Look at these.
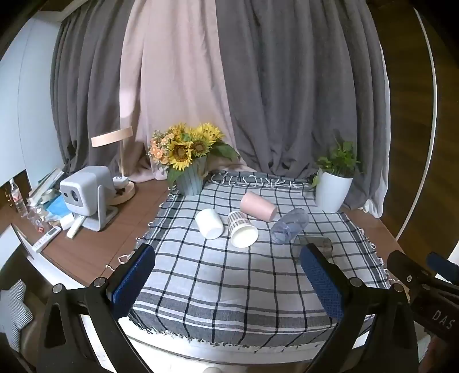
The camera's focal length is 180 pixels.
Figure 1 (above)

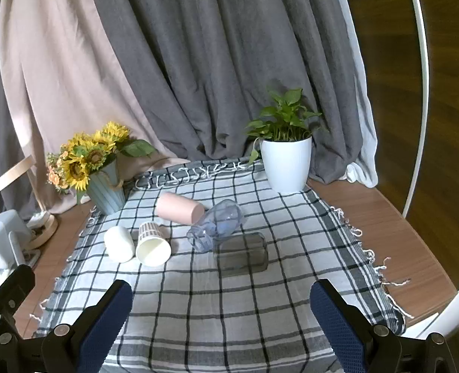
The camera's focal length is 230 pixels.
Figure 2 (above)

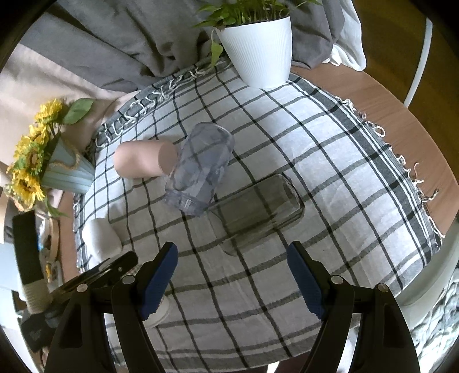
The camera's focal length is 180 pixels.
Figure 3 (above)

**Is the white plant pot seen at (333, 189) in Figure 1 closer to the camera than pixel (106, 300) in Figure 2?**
No.

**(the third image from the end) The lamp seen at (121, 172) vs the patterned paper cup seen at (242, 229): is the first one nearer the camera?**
No.

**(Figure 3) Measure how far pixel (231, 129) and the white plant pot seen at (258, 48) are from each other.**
16 centimetres.

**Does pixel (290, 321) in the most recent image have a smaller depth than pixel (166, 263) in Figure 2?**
Yes.

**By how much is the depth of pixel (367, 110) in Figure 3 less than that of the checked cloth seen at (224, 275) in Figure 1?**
14 centimetres.

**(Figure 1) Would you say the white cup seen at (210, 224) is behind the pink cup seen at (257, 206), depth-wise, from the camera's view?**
No.

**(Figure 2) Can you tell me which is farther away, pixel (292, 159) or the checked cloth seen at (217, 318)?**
Pixel (292, 159).

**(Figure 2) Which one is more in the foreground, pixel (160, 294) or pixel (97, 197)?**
Pixel (160, 294).

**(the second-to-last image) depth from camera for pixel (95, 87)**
59 centimetres.

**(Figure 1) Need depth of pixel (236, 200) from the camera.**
66 centimetres.

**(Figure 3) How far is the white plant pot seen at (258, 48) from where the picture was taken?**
21 centimetres.

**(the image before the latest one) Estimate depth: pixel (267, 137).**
56 centimetres.

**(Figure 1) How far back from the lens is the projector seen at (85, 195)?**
39 centimetres.

